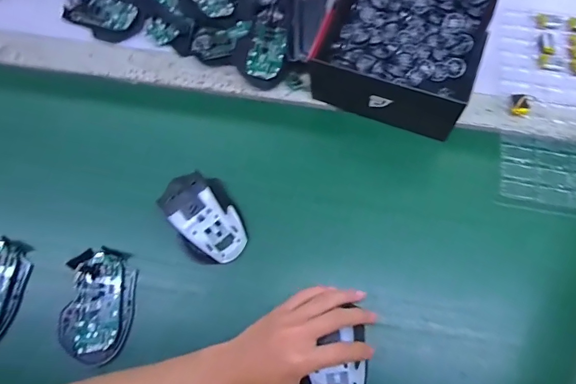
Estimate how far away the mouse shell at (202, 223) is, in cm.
44.5
